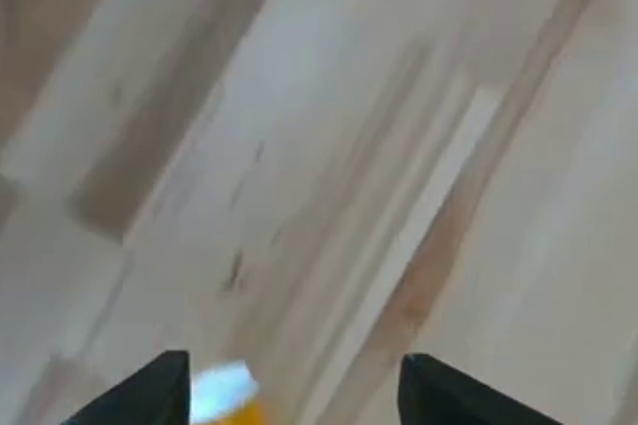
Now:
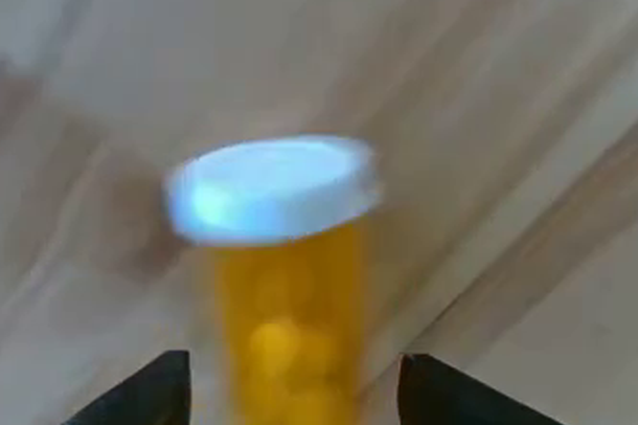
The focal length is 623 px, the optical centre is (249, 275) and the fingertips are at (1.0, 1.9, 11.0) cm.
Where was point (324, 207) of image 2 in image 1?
[240, 391]
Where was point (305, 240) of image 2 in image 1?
[236, 412]
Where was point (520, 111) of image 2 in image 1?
[312, 344]
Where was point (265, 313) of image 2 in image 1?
out of view
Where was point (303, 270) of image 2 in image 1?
out of view
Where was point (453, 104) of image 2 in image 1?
[281, 344]
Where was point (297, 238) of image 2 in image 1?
[233, 411]
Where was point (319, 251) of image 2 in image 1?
[244, 418]
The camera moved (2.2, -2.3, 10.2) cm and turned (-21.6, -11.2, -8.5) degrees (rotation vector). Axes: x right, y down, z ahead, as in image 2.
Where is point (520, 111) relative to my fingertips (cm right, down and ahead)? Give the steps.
In image 1: (312, 344)
Lens distortion: small
Corrected for the turn = (312, 344) rotated by (21.6, 11.2, 8.5) degrees = (450, 122)
Disparity in x = 450 - 520 = -70 px
Pixels from centre = 450 - 249 = 201 px
Depth = (focal length * move right - pixels from centre * move ahead) / disparity = (623 * 2.2 - 201 * 10.2) / (-70) = (1370.6 - 2050.2) / (-70) = -679.6 / (-70) = 9.7 cm
Right of the camera = (x - centre x) * depth / focal length = (520 - 249) * 9.7 / 623 = 4.2 cm
Down from the camera = (y - centre y) * depth / focal length = (111 - 275) * 9.7 / 623 = -2.6 cm
From the fingertips = (right, down, depth) - fingertips = (4.2, -2.6, 9.7) - (1.0, 1.9, 11.0) = (3.2, -4.5, -1.3) cm
Is that point where the fingertips would close? no
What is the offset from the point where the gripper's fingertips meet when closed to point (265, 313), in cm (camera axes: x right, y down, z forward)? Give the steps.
In image 1: out of view, so can't triangulate
Estimated depth ~ 10.3 cm
Right of the camera = (x - centre x) * depth / focal length = (265 - 249) * 10.3 / 623 = 0.3 cm
Down from the camera = (y - centre y) * depth / focal length = (313 - 275) * 10.3 / 623 = 0.6 cm
From the fingertips = (right, down, depth) - fingertips = (0.3, 0.6, 10.3) - (1.0, 1.9, 11.0) = (-0.7, -1.3, -0.7) cm
Is that point where the fingertips would close? maybe
